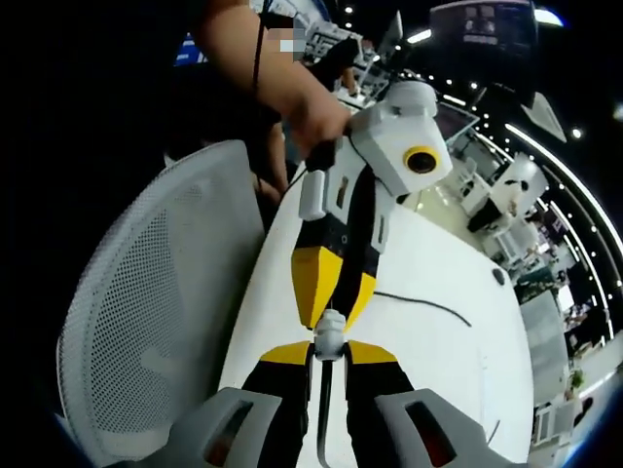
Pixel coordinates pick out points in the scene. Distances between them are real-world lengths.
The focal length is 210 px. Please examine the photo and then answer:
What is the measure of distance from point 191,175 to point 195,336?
19.9 centimetres

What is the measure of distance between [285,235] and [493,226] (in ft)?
12.29

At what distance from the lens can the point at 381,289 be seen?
0.38 m

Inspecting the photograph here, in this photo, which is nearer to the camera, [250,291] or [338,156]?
[338,156]

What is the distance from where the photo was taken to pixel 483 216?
2650 millimetres

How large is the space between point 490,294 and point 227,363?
2.737ft

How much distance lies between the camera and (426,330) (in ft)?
1.18

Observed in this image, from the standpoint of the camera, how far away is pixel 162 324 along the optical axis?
16.9 centimetres

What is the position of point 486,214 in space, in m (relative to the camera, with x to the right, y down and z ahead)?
(2.742, -0.460, 2.593)

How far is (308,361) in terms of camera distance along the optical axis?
85 millimetres

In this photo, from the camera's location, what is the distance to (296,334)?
0.882ft

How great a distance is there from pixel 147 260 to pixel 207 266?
0.319 ft

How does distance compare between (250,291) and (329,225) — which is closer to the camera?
(329,225)

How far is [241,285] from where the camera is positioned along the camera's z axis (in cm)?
30.4

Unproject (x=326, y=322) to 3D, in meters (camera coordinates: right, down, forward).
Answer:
(0.003, 0.048, 0.117)

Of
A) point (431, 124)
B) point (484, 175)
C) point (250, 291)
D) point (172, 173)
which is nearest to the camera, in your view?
point (431, 124)

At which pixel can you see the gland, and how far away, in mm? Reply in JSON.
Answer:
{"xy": [330, 336], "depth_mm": 112}

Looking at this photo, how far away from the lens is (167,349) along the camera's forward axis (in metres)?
0.17
